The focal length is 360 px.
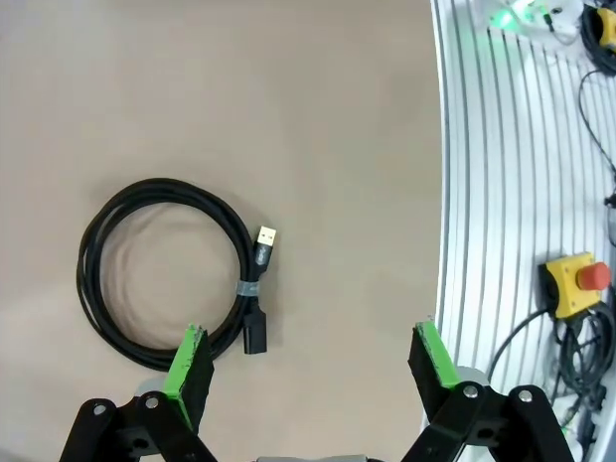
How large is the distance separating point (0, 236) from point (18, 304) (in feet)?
0.226

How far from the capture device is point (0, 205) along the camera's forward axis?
10.25 inches

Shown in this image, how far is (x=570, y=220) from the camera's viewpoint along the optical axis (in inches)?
18.28

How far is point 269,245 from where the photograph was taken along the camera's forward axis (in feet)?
0.892

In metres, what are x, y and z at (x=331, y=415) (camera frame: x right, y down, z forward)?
(0.020, 0.157, 0.278)

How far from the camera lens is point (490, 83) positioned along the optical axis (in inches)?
18.15

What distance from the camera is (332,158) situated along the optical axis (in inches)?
11.27

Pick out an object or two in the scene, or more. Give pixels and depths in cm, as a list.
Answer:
- ribbed metal rail (511, 194): 45.6 cm

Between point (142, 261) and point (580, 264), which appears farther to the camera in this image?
point (580, 264)

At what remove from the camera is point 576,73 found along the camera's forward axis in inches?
18.88

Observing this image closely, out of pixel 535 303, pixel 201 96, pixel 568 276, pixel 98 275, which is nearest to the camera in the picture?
pixel 98 275

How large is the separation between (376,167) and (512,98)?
0.344m

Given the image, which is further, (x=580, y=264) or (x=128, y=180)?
(x=580, y=264)

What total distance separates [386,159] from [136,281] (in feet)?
0.752

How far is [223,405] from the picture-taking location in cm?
27.1

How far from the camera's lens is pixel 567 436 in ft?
1.230

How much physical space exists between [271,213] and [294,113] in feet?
0.276

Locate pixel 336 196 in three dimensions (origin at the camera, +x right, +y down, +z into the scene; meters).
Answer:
(0.022, -0.028, 0.285)
